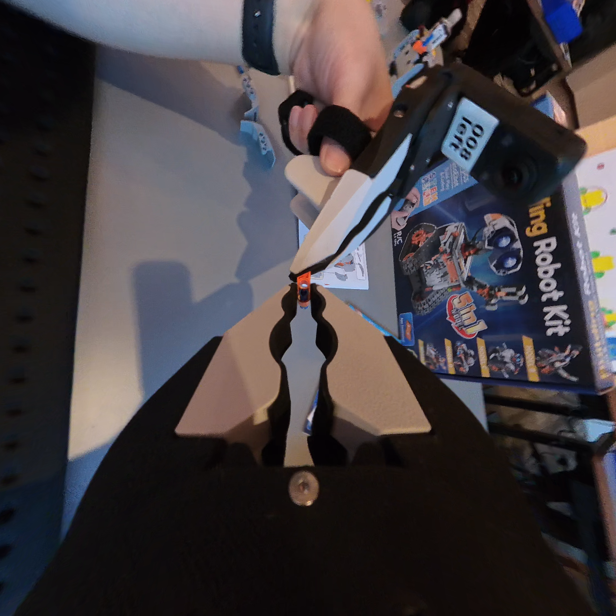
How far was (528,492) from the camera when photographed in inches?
62.53

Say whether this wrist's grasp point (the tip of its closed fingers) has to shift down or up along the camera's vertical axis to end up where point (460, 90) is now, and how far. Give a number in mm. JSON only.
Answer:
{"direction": "up", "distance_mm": 129}

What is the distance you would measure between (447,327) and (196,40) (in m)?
0.40

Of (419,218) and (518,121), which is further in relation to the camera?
(419,218)

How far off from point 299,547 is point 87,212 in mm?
297

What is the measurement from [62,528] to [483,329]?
0.45m

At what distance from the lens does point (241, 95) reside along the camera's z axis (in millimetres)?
329

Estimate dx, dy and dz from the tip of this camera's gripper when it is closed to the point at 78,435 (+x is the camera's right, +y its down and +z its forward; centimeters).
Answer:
(-18.3, 11.6, 5.5)

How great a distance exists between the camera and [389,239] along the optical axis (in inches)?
18.02

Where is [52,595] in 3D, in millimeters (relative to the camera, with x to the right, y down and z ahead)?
(-40, 46, 41)

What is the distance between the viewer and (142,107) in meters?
0.26

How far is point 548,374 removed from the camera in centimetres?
26.8

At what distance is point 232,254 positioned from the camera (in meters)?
0.30

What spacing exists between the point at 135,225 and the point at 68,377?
0.14 metres

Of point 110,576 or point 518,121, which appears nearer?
point 110,576

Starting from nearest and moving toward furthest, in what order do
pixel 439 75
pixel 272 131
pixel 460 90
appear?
1. pixel 439 75
2. pixel 460 90
3. pixel 272 131

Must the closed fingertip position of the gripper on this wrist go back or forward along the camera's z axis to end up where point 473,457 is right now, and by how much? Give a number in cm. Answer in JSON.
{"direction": "back", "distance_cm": 9.4}

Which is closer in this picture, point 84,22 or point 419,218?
point 84,22

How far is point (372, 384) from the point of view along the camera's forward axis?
0.250ft

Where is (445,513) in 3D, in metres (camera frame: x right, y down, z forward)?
(0.025, 0.037, 0.047)

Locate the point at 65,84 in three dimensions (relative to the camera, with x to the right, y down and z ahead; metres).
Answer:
(-0.203, -0.187, 0.217)

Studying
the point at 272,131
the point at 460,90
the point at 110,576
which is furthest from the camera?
the point at 272,131

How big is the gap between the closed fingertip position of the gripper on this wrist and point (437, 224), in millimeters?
324

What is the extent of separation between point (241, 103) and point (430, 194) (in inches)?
11.65

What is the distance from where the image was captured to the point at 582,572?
1.79 meters

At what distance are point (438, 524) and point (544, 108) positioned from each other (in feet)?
1.36

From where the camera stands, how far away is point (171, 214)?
26.7 centimetres
